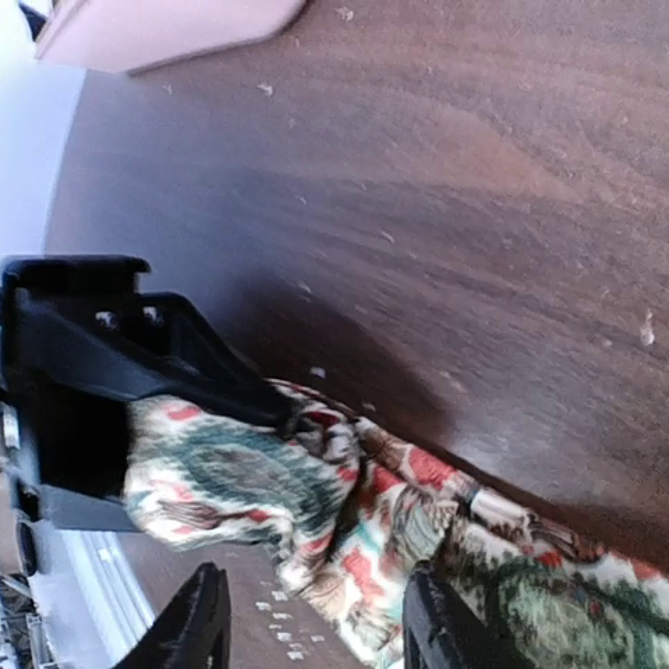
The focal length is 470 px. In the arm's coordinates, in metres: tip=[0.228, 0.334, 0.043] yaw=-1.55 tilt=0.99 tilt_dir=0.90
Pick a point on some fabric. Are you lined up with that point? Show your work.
Fabric: pixel (347, 502)
Going straight down, the gripper lands at: (380, 561)
Offset right in the picture ≈ -0.013 m
Offset up in the picture ≈ 0.013 m
Picture right, in the arm's axes = (cos(yaw), sin(yaw)) = (cos(-1.55), sin(-1.55)) = (0.021, -1.000)
Picture up, in the arm's axes = (-sin(yaw), cos(yaw)) = (1.000, 0.021)
Move = offset right × picture right + offset up × picture up = -0.013 × (0.021, -1.000) + 0.013 × (1.000, 0.021) = (0.013, 0.013) m
New position = tip + move = (0.228, 0.334) + (0.013, 0.013) = (0.241, 0.347) m
Distance to move = √(0.013² + 0.013²) = 0.018 m
Lined up (within 0.02 m)? 0.018 < 0.02, so yes
